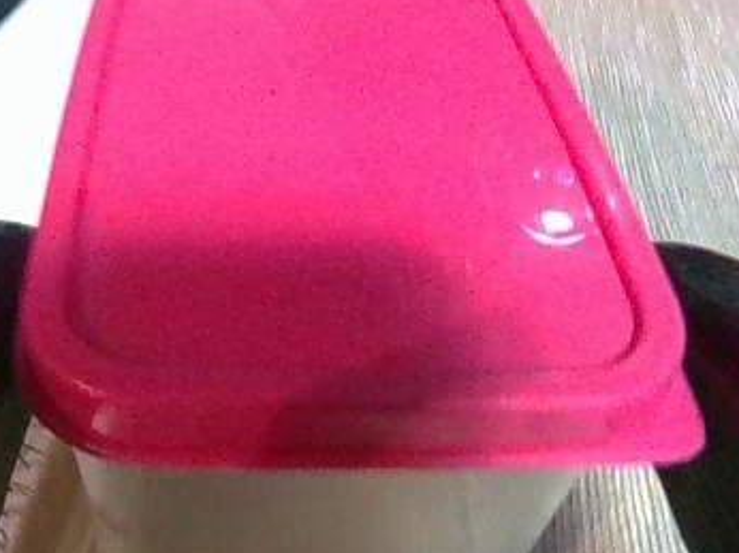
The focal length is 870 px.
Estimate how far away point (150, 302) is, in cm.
7.9
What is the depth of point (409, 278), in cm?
8.2
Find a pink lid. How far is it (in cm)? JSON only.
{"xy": [342, 231], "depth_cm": 8.7}
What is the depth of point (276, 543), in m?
0.09
